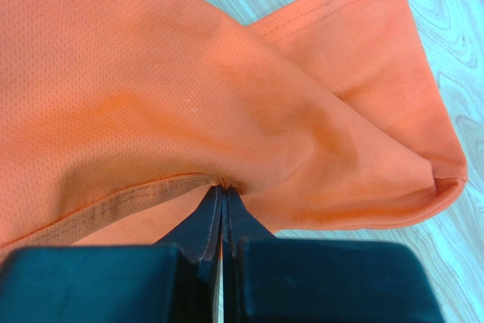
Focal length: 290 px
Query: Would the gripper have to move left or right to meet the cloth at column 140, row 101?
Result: left
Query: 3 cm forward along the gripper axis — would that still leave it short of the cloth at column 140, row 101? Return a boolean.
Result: false
